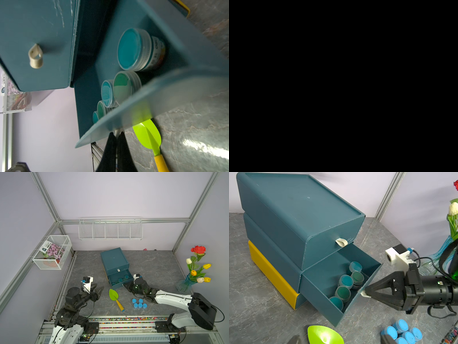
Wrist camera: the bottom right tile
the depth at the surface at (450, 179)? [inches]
26.3 in
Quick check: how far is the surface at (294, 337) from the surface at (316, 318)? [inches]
11.1 in
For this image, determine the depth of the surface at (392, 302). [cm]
26.1 cm
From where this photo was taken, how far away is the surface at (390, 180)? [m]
0.866 m
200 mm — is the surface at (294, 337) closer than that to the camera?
yes
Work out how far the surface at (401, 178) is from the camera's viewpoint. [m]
0.839 m
